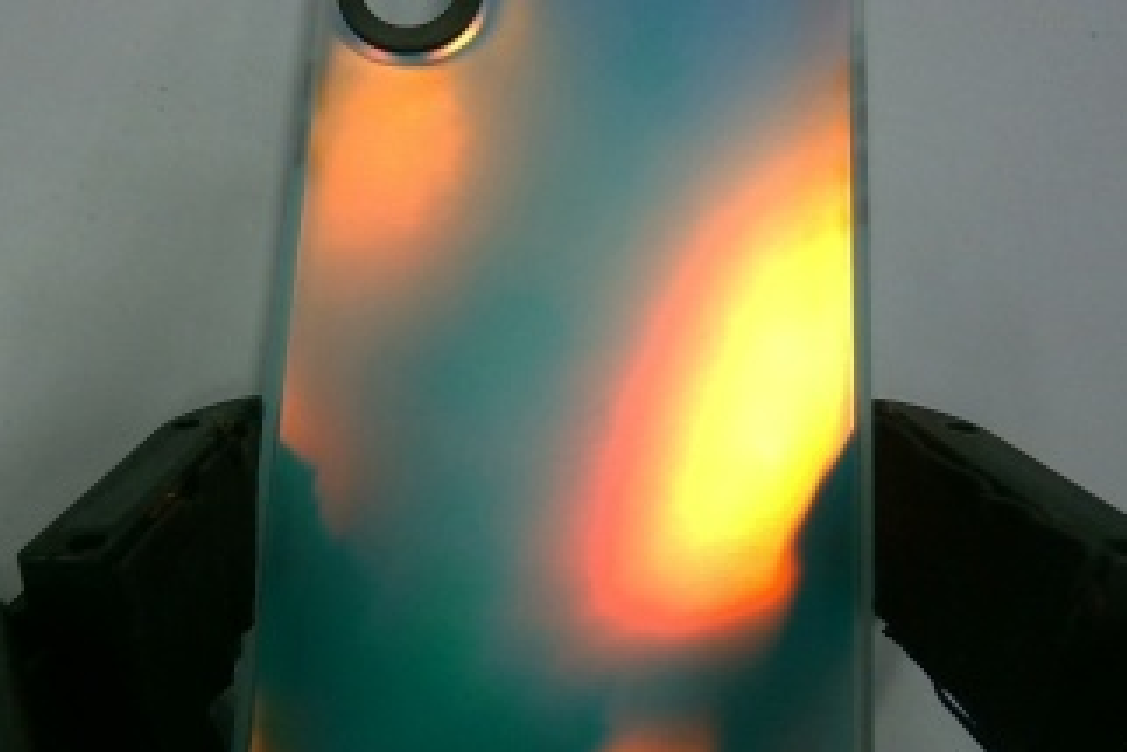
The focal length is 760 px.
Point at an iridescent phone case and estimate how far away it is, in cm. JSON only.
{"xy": [558, 652], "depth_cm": 8.1}
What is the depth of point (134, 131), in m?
0.109
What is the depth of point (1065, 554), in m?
0.061
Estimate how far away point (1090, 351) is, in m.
0.105
